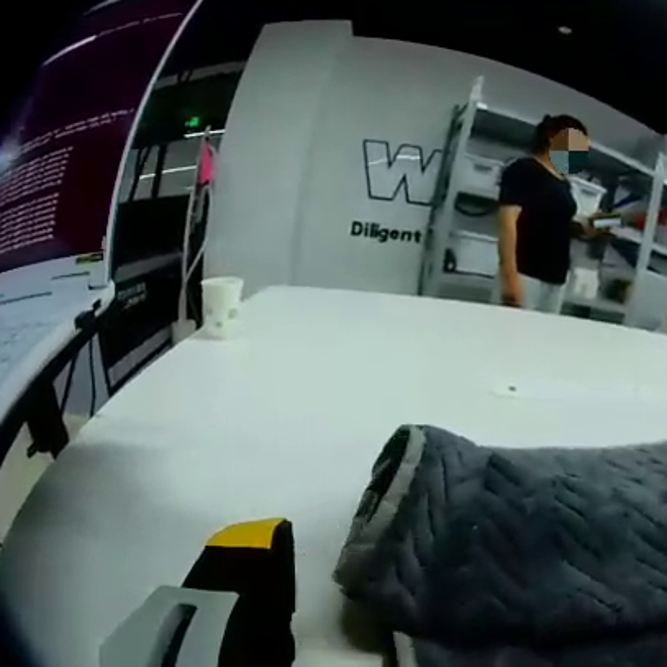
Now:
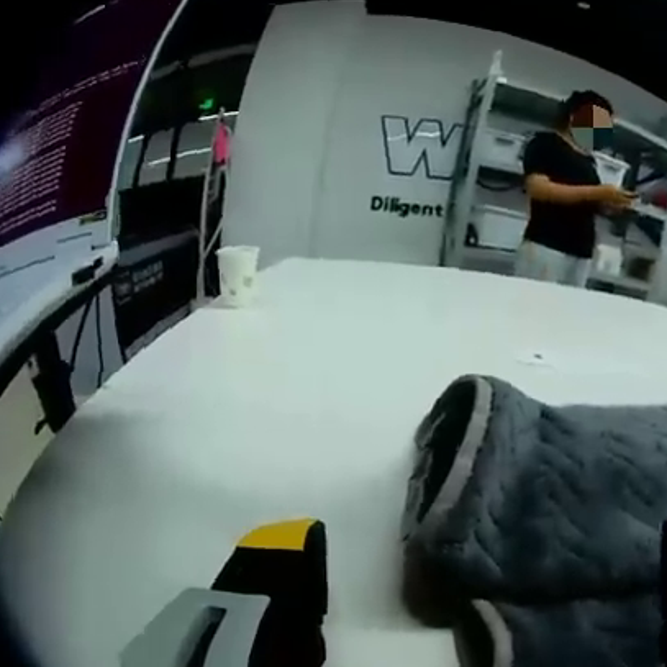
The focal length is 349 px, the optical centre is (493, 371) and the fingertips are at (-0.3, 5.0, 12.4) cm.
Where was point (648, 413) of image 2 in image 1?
[621, 455]
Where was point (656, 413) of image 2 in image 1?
[630, 455]
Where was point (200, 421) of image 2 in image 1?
[189, 453]
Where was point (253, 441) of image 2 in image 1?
[238, 472]
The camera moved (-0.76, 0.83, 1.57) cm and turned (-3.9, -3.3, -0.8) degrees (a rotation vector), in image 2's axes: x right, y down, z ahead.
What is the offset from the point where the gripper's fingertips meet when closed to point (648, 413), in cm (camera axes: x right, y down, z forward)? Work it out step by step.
Match in image 1: (621, 455)
Lens distortion: too large to triangulate
Estimated depth: about 28.9 cm
Right of the camera: about 13.9 cm
Down from the camera: about 3.8 cm
Offset = (right, down, depth) - fingertips = (13.9, 3.8, 28.9) - (-0.3, 5.0, 12.4) = (14.2, -1.2, 16.5) cm
Between the fingers? no
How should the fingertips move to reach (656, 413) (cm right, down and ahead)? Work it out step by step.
Match in image 1: (630, 455)
Lens distortion: too large to triangulate
Estimated depth: about 29.3 cm
Right of the camera: about 14.9 cm
Down from the camera: about 3.9 cm
Offset = (right, down, depth) - fingertips = (14.9, 3.9, 29.3) - (-0.3, 5.0, 12.4) = (15.2, -1.1, 16.9) cm
Between the fingers? no
